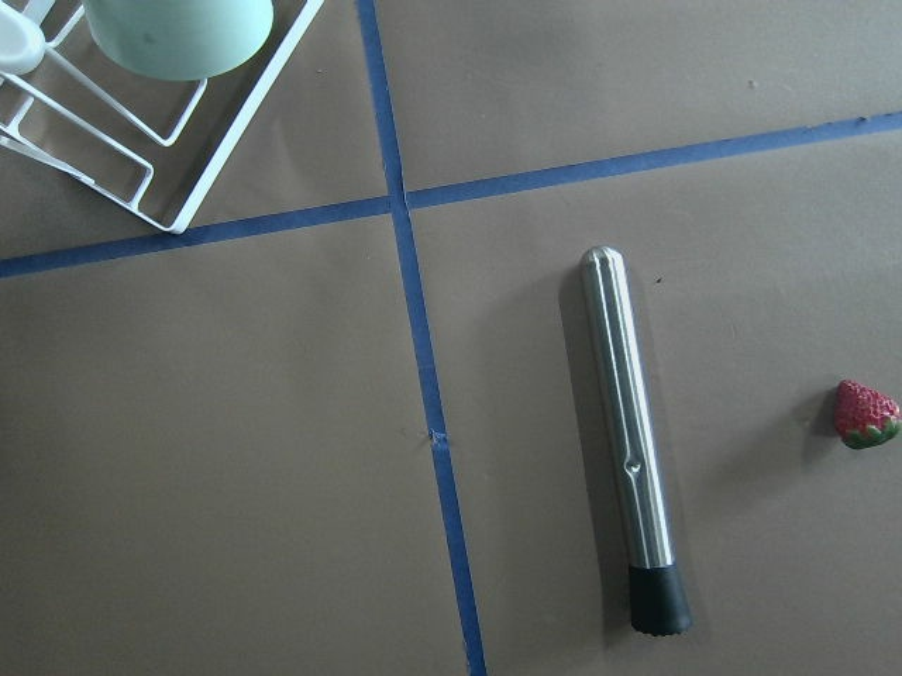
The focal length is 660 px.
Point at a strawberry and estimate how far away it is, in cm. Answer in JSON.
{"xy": [866, 414], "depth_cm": 34.2}
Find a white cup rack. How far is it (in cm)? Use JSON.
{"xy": [26, 45], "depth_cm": 20.5}
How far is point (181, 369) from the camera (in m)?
0.363
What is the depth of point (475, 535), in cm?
36.5
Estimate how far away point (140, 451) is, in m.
0.362
